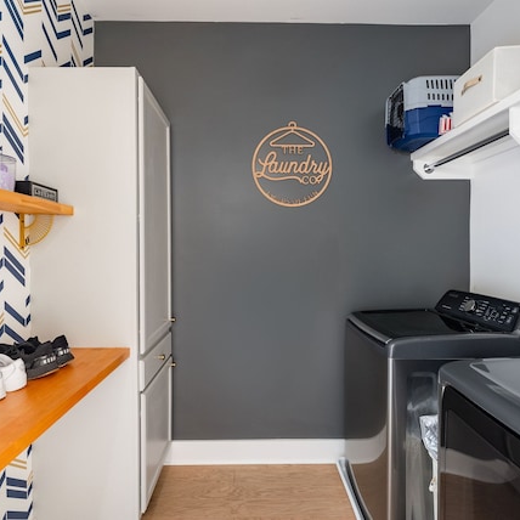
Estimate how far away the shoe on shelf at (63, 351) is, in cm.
147.8
